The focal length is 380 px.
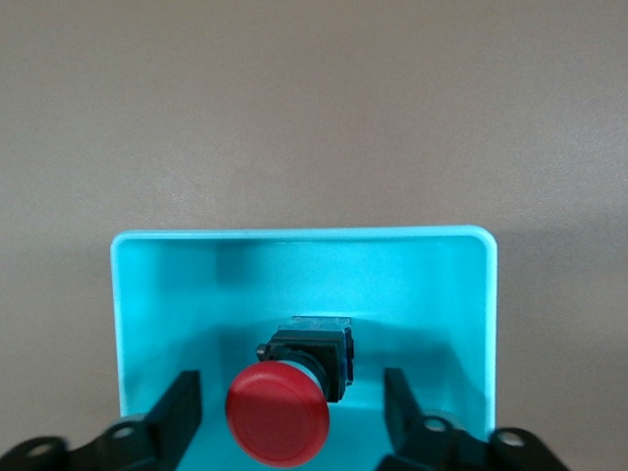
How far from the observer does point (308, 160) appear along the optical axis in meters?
0.20

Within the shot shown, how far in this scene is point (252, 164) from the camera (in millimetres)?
207

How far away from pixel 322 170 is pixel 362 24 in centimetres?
7.6

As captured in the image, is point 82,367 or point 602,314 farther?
point 82,367

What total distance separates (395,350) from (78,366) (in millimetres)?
202

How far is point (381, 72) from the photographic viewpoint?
0.19 metres

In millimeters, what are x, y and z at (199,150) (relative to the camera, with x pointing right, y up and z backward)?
(-66, 50, -214)

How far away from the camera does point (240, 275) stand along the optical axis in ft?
0.69

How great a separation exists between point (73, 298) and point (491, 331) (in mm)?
242

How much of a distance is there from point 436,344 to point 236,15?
0.664 feet

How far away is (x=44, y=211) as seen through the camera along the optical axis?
24.0 cm

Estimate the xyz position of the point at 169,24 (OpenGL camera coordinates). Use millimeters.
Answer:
(-84, 122, -213)

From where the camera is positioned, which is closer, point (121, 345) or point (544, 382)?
point (121, 345)

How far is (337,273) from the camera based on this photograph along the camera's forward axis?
199 millimetres

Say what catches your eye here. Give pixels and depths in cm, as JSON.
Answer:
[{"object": "red button", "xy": [277, 415], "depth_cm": 12.9}, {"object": "cyan box", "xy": [295, 236], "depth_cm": 13.5}]

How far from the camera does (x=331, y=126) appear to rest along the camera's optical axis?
7.75 inches

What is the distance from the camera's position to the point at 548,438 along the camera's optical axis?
0.18 metres

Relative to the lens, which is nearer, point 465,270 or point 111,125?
point 465,270
